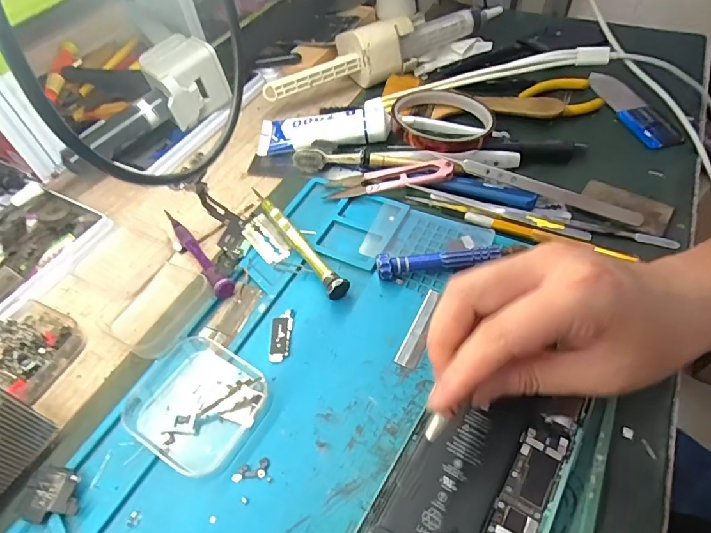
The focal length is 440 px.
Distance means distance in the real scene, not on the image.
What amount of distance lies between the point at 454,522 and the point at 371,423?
62mm

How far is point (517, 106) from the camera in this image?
1.259ft

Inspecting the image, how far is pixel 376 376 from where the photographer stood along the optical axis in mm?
258

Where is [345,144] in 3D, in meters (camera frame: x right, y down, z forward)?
(-0.009, -0.106, 0.384)

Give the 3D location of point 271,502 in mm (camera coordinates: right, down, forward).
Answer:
(-42, 118, 220)

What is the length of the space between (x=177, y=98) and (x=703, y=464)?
0.622m

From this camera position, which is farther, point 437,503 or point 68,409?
point 68,409

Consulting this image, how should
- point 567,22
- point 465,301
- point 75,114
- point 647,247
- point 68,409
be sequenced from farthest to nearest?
1. point 567,22
2. point 75,114
3. point 647,247
4. point 68,409
5. point 465,301

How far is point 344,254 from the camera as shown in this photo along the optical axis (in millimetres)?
311

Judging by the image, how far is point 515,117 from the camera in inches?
15.32

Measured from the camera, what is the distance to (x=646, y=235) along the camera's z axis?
30.4cm

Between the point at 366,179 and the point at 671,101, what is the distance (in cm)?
26.5

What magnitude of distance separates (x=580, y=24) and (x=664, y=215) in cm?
27.2

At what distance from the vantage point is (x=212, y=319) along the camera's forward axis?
0.941ft

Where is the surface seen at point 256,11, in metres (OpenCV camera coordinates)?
(-0.123, -0.317, 0.546)

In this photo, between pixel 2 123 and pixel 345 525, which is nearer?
pixel 345 525

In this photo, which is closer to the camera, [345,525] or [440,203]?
[345,525]

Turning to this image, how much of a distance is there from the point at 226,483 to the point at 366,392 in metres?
0.087

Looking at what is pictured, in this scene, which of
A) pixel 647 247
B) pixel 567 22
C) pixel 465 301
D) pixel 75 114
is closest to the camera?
pixel 465 301

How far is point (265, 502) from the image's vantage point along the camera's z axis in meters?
0.220

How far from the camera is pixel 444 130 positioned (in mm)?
389

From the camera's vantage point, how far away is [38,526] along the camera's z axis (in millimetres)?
215

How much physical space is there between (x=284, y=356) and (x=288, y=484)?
71 mm
